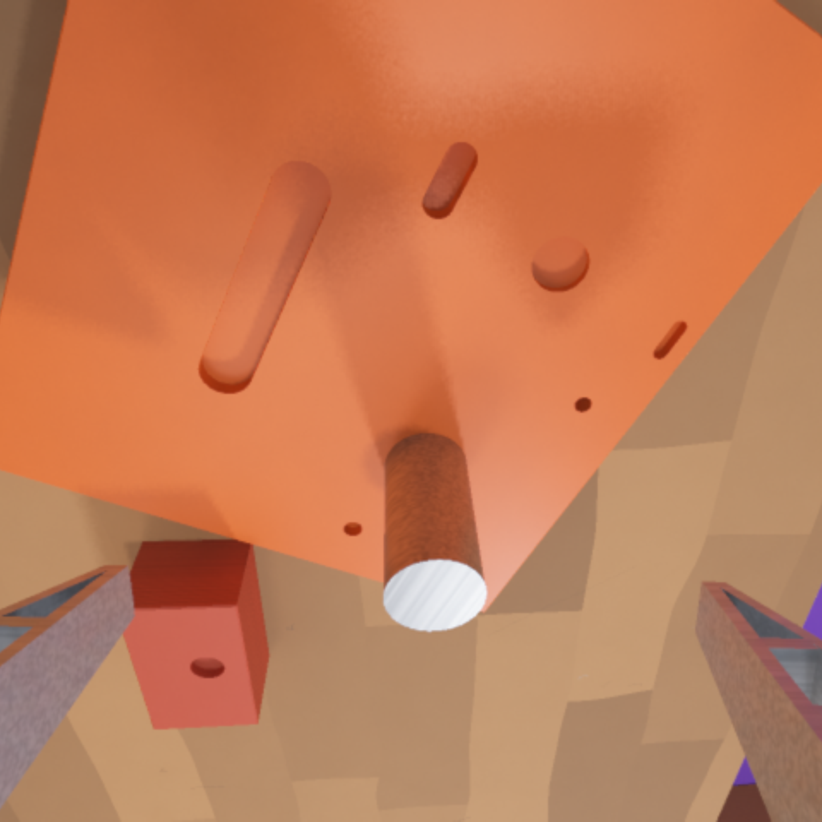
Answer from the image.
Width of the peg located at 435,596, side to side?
about 2.6 cm
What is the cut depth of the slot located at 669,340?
about 0.4 cm
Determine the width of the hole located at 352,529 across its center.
about 0.6 cm
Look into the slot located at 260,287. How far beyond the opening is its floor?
about 0.5 cm
